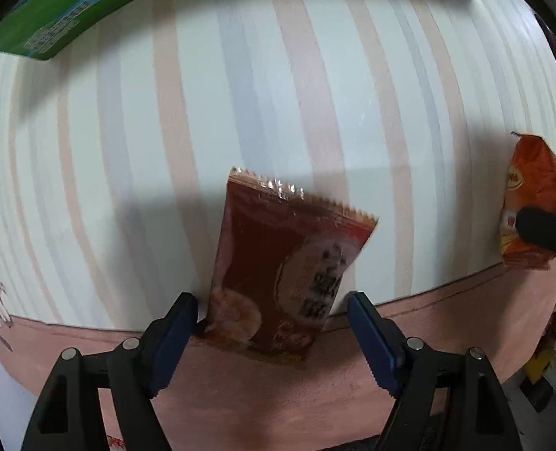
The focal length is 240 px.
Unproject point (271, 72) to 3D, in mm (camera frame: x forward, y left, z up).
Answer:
(81, 2, 61)

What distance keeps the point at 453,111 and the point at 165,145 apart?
5.51 inches

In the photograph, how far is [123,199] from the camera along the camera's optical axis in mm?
91

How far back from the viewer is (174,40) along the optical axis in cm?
7.2

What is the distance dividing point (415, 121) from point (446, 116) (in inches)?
0.88

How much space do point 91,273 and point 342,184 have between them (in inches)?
5.43

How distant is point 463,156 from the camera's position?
3.77 inches

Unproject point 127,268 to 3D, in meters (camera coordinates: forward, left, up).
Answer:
(0.102, 0.076, -0.021)

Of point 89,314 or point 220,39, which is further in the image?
point 89,314

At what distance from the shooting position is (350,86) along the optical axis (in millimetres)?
84

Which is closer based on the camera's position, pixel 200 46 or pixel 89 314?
pixel 200 46

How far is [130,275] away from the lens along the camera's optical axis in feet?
0.338

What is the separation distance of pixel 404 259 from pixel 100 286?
0.543 feet

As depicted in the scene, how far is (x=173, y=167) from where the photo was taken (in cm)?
8.9

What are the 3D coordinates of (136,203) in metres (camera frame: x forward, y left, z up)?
(0.092, 0.063, 0.010)

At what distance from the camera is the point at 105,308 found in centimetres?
10.8

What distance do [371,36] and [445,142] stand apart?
0.062m

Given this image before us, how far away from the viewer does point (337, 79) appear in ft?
0.273

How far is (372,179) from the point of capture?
9.6 cm

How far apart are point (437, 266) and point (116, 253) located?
17.4 cm
